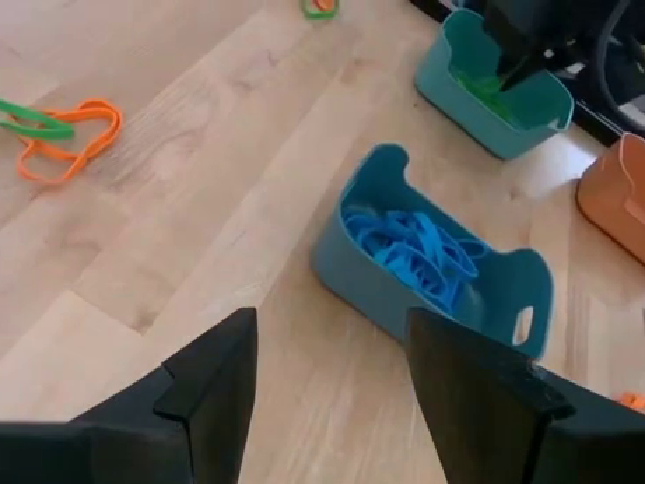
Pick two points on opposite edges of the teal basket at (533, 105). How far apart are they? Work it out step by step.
Physical span ≈ 14.1 cm
Opposite edges: (435, 43), (550, 137)
Span in pixels = √((550 − 435)² + (137 − 43)²) = 149 px
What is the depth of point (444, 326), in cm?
9.2
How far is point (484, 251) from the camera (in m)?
0.325
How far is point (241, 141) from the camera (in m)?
0.337
